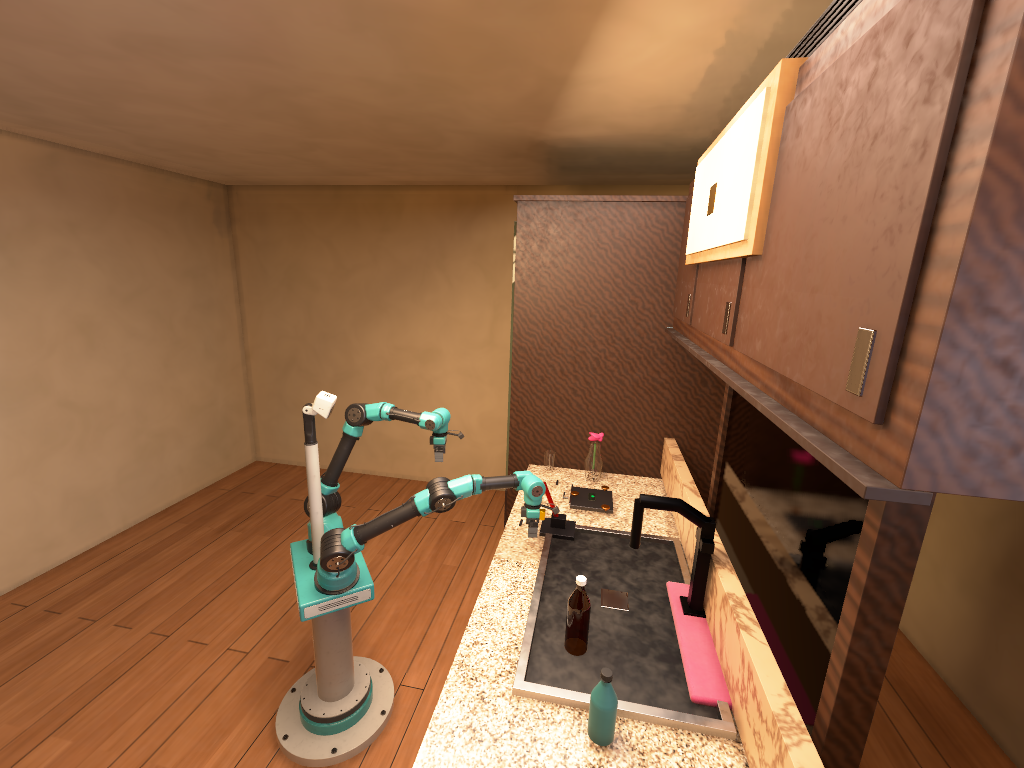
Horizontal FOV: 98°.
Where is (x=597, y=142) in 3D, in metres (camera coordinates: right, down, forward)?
(0.483, -1.364, 2.536)

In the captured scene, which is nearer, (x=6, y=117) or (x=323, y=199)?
(x=6, y=117)

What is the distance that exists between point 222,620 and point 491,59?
10.834ft

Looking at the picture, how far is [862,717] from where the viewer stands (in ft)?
3.20

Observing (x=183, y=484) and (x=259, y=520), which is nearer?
(x=259, y=520)

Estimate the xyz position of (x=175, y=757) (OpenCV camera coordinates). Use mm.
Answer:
(-1477, 1639, 1971)

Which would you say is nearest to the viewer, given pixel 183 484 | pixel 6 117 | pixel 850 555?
pixel 850 555

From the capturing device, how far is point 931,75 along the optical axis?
1.899 feet

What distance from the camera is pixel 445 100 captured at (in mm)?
1995

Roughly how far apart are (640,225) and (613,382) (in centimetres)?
90.2

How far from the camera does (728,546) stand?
1.82 m

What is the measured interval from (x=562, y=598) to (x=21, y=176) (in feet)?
13.24

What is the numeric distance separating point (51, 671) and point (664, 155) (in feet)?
14.63

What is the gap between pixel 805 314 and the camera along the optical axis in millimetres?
878

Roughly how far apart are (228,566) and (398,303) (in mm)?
2510

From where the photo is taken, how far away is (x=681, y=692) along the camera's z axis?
1308mm

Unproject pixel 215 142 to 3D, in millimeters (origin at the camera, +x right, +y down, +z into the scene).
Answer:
(-1864, -1518, 2822)

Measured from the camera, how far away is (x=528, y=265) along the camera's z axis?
8.692 feet

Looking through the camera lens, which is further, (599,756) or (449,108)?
(449,108)

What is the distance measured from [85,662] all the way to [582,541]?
108.66 inches

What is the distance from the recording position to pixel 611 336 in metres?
2.65

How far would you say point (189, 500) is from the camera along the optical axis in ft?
13.47

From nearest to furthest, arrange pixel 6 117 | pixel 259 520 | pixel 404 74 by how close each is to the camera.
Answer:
pixel 404 74
pixel 6 117
pixel 259 520
